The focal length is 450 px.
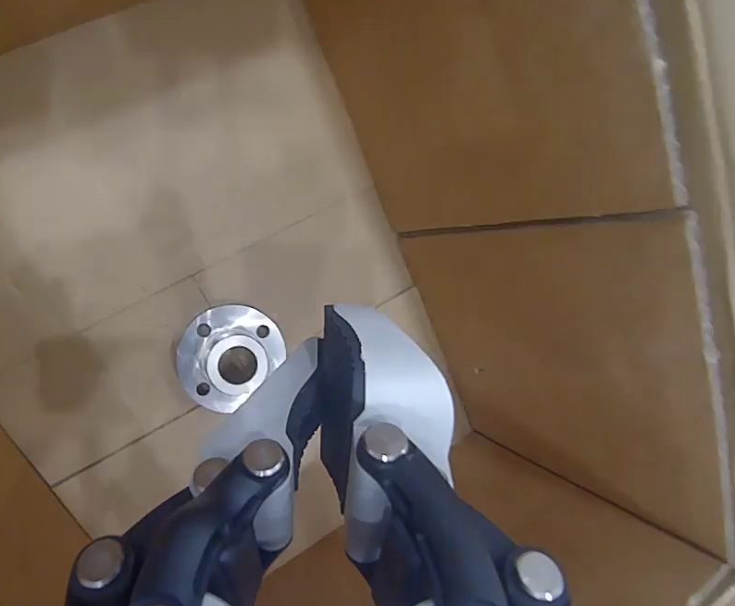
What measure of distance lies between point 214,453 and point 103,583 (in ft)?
0.096

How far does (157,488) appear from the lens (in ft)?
0.694

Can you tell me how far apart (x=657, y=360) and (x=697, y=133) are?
0.074m

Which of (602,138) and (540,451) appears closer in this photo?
(602,138)

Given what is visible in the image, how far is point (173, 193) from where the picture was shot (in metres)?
0.207

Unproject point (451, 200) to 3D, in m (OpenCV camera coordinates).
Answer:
(0.035, -0.044, 0.207)

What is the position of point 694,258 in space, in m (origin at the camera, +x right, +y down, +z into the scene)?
(0.093, -0.012, 0.133)

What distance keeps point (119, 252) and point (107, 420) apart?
81 mm

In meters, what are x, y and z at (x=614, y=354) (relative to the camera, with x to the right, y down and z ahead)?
(0.091, 0.020, 0.172)

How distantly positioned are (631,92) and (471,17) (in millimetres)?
59

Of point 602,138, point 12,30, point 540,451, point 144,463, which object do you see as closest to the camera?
point 602,138

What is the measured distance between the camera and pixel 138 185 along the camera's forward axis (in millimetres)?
200

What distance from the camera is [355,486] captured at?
8.4 centimetres

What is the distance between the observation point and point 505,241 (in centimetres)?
19.2

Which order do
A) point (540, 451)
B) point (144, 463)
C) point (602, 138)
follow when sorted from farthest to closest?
point (540, 451), point (144, 463), point (602, 138)

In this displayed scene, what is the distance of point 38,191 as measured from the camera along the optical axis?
0.596ft

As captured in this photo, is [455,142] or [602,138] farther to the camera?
[455,142]

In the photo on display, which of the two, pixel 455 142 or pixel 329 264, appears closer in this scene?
pixel 455 142

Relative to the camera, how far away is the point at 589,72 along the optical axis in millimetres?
132

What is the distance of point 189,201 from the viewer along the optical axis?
21.0cm

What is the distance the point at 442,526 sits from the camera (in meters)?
0.070

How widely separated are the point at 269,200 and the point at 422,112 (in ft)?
0.278

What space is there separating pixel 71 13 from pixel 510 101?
173 mm
